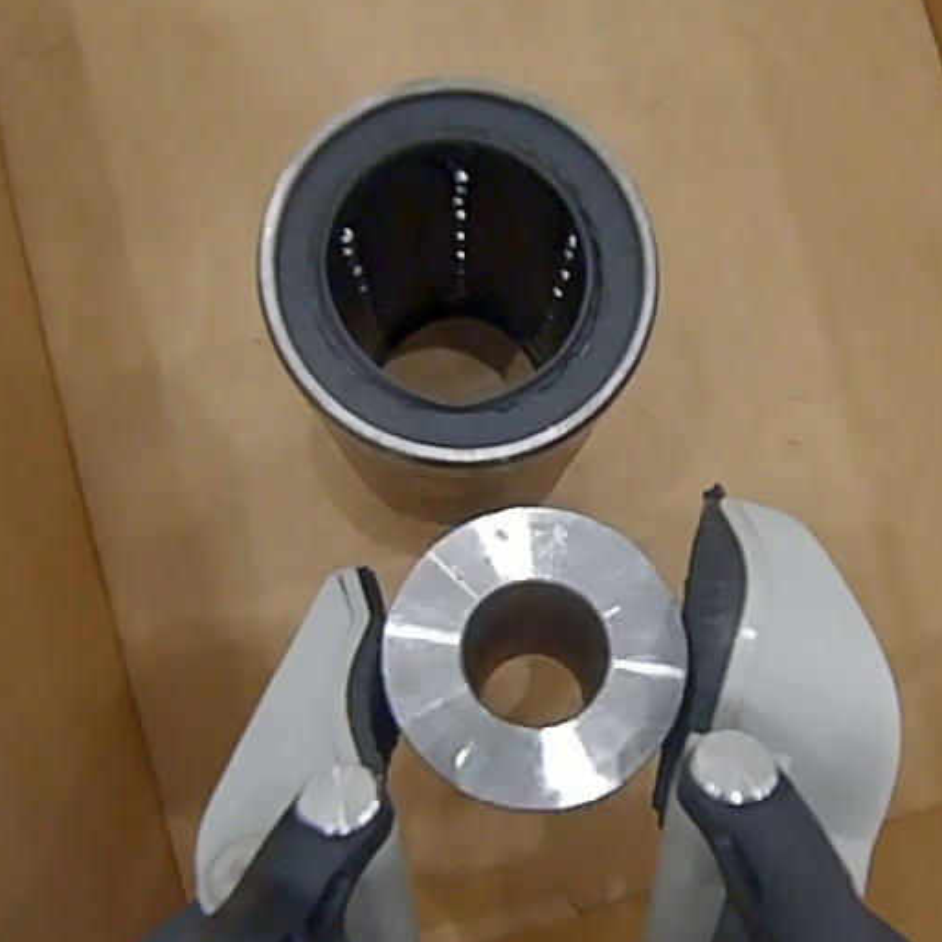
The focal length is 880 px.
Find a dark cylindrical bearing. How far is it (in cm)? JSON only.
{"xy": [454, 215], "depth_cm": 12.8}
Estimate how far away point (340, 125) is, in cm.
11.0
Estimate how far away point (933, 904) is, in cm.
14.3
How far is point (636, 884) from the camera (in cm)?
17.6
